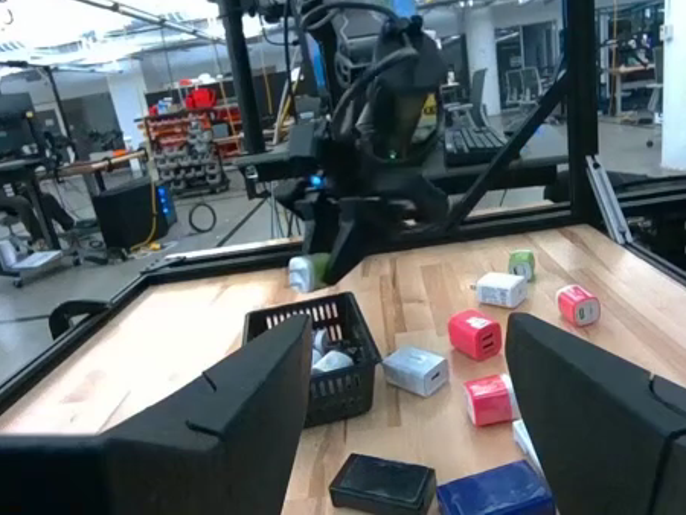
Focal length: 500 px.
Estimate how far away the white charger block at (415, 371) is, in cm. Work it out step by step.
Actual size ~ 3.6 cm
Edges: (409, 390), (422, 351)
Size in pixels = sqrt((422 - 409)**2 + (390 - 351)**2) = 41 px
Depth = focal length * actual size / size in pixels = 500 * 3.6 / 41 = 43.9 cm
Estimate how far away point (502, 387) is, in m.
0.369
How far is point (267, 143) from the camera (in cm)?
111.6
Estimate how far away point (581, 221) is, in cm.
75.1
